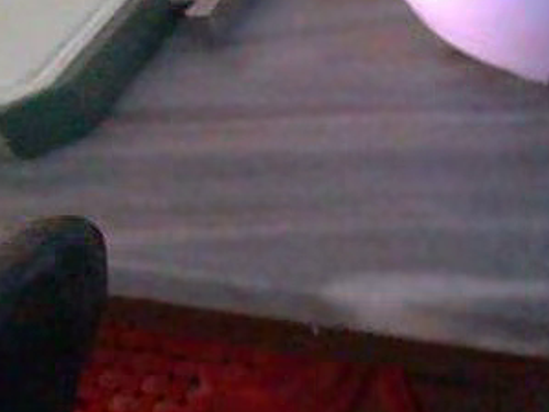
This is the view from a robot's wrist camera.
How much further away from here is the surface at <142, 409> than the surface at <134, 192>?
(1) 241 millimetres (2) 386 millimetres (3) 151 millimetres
1
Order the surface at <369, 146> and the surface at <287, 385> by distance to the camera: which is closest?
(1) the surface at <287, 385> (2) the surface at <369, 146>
2
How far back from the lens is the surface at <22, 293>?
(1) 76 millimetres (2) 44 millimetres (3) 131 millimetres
1
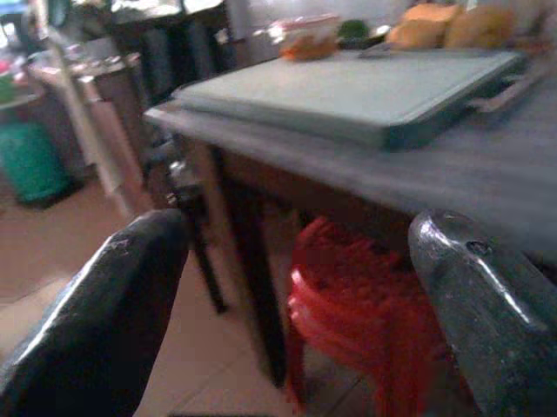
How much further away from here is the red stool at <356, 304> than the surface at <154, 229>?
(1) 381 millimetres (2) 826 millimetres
1
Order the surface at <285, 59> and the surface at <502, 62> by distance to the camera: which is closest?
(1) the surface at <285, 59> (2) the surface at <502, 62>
2
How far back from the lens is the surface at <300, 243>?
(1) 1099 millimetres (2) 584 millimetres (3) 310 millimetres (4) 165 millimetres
2
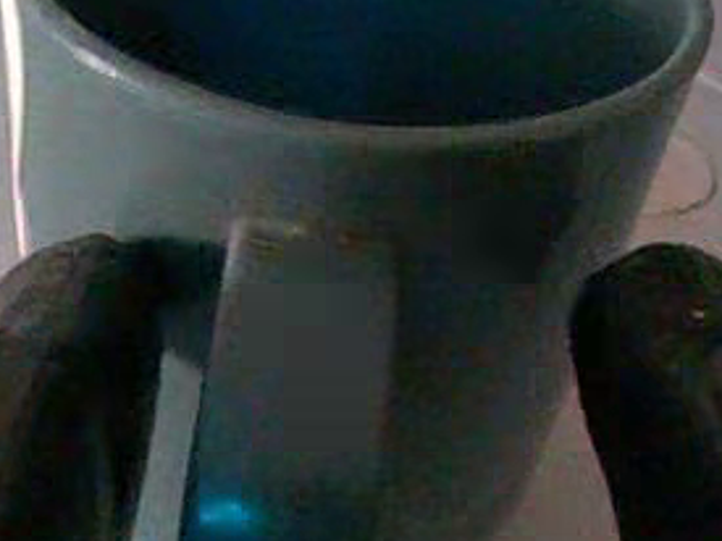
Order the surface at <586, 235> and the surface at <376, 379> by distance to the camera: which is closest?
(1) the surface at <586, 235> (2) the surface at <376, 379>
2
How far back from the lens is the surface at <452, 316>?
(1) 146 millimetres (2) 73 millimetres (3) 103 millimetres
3
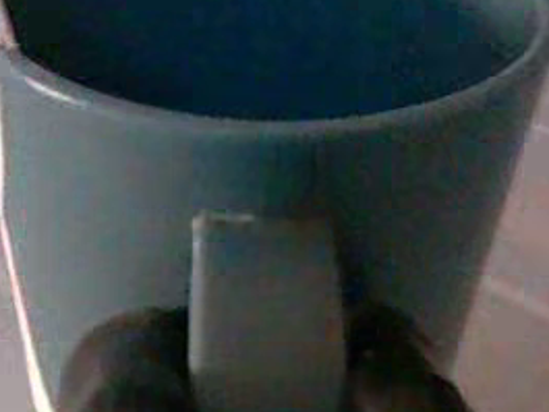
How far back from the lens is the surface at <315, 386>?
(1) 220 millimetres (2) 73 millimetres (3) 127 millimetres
2
